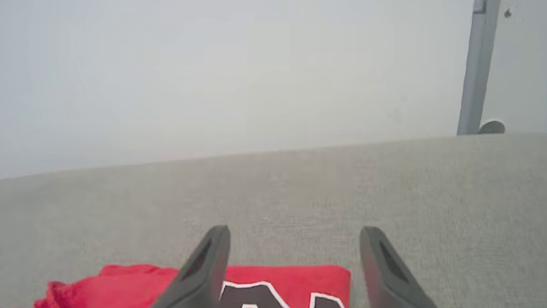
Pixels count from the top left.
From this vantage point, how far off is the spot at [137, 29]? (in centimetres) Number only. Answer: 55.7
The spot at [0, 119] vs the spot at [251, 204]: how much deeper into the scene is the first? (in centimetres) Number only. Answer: 36.8
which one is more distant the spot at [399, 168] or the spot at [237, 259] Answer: spot at [399, 168]
